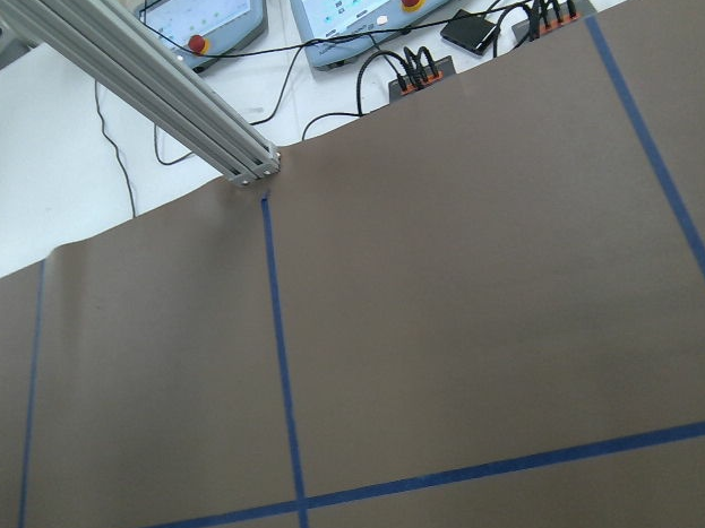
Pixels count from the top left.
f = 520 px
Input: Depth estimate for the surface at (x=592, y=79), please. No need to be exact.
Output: 51 centimeters.
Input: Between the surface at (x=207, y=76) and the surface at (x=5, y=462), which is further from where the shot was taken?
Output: The surface at (x=207, y=76).
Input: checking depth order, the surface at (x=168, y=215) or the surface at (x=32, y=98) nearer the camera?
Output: The surface at (x=168, y=215).
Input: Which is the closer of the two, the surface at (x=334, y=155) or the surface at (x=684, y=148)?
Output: The surface at (x=684, y=148).
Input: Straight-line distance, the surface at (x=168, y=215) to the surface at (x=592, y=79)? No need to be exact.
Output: 53 centimeters.
